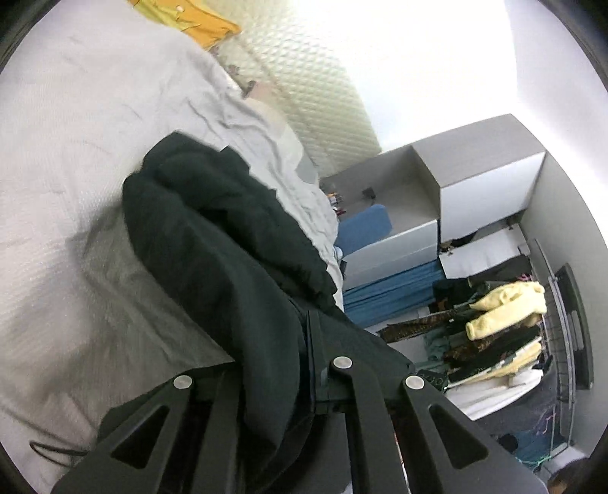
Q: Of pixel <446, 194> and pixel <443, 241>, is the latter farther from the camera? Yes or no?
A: Yes
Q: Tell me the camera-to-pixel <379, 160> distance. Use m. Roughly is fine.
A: Looks like 1.5 m.
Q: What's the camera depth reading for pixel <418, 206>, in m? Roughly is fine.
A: About 1.6 m.
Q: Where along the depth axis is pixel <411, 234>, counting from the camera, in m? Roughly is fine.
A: Roughly 1.6 m from the viewpoint.
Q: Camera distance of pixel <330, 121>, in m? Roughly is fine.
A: That's 1.2 m.
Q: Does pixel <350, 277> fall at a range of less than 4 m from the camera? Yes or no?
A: Yes
